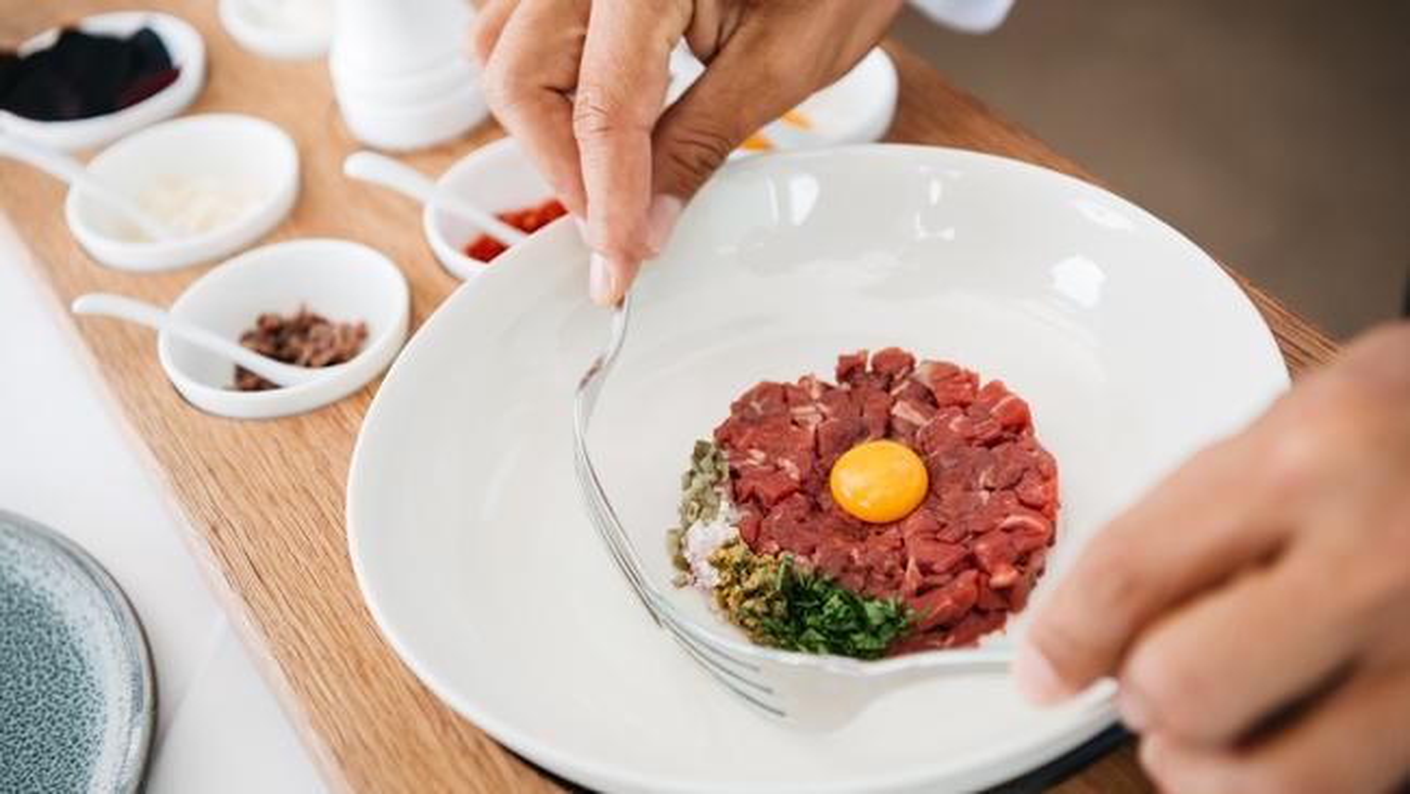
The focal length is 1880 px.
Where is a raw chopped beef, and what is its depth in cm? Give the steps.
Position in the image: (940, 534)
Opposite edges: (732, 413), (1044, 552)
Span in pixels = √((1044 - 732)² + (552 - 413)²) = 342 px
Real span ≈ 10.4 cm
Distance from the camera = focal length · real span / span in pixels = 1880 · 10.4 / 342 = 57.2 cm
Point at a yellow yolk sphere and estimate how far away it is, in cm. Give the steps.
Position in the image: (879, 480)
Opposite edges: (829, 484), (929, 478)
Span in pixels = √((929 - 829)² + (484 - 478)²) = 100 px
Real span ≈ 3.0 cm
Distance from the camera = focal length · real span / span in pixels = 1880 · 3.0 / 100 = 56.4 cm
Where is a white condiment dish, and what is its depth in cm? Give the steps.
Position in the image: (287, 293)
Opposite edges: (161, 363), (404, 283)
Span in pixels = √((404 - 161)² + (363 - 283)²) = 256 px
Real span ≈ 9.1 cm
Distance from the camera = focal length · real span / span in pixels = 1880 · 9.1 / 256 = 66.8 cm
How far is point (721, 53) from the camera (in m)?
0.61
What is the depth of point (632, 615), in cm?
55.3
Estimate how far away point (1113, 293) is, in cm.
59.1
